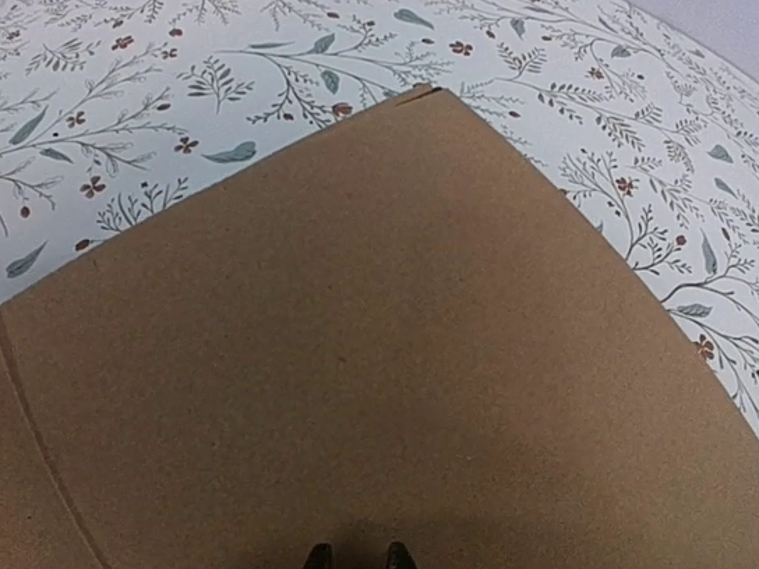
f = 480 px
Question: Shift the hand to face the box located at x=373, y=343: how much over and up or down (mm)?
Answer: Right 5 mm, up 28 mm

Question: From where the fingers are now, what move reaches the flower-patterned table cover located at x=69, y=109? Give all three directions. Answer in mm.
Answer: Left 177 mm, up 103 mm, forward 212 mm

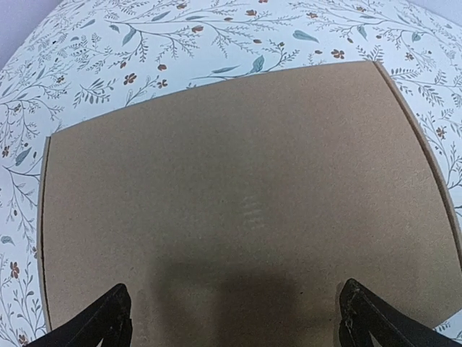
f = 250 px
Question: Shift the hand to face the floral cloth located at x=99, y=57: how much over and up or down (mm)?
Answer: Left 177 mm, up 112 mm

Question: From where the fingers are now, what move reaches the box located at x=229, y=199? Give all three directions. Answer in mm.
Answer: Left 2 mm, up 23 mm, forward 43 mm

